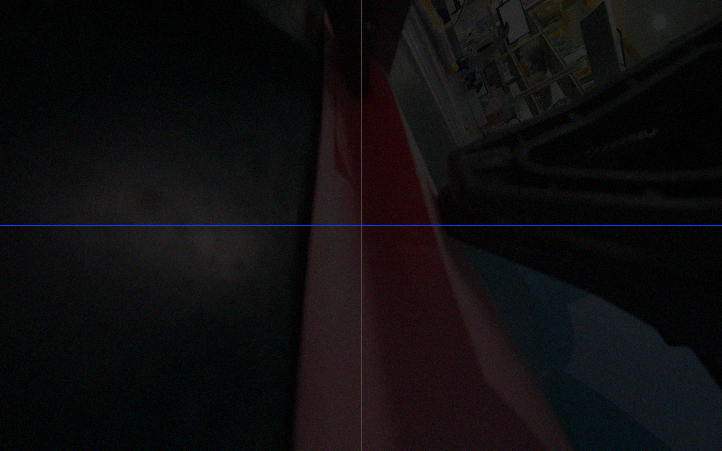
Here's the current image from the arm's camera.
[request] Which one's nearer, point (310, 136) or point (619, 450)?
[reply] point (310, 136)
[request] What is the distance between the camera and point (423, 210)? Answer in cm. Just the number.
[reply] 7.0
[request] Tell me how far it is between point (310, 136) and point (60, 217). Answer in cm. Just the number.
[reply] 4.3
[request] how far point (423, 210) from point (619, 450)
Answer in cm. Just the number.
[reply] 66.3
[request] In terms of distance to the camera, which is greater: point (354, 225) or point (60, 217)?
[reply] point (354, 225)
